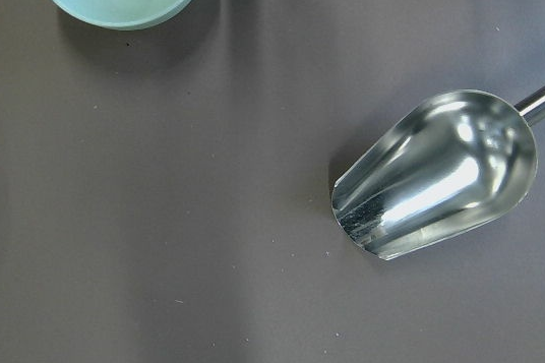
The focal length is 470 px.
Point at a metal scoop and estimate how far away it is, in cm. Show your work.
Location: (435, 176)
Endpoints: (434, 97), (487, 223)
Apparent size = sqrt((487 - 434)**2 + (223 - 97)**2) = 137 px
Physical size ~ 9.9 cm
Depth = focal length * physical size / apparent size = 470 * 9.9 / 137 = 34.0 cm
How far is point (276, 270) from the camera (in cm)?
37.4
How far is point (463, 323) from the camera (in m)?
0.364
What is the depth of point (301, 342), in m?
0.369
